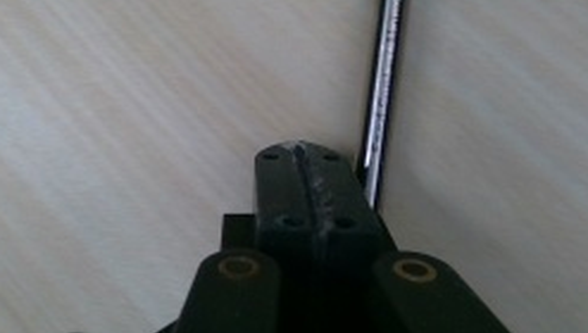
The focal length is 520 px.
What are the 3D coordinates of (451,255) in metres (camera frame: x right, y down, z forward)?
(0.033, 0.019, 0.113)

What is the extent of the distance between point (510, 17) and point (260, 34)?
53 millimetres

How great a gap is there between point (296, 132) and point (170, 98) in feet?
0.096

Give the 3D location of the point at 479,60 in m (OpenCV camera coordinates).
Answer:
(0.039, -0.023, 0.113)

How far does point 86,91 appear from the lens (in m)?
0.114

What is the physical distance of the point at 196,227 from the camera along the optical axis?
114 millimetres

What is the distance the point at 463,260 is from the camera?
0.371 ft

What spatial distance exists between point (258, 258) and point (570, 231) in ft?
0.241

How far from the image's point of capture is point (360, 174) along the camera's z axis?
0.113 meters

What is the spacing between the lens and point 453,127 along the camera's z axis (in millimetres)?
113

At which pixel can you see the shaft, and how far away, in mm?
(389, 27), 112 mm

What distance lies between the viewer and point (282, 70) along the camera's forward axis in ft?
0.372

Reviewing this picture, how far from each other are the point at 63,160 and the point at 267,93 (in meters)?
0.049

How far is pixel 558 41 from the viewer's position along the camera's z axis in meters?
0.112

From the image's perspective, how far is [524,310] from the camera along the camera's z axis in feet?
0.371
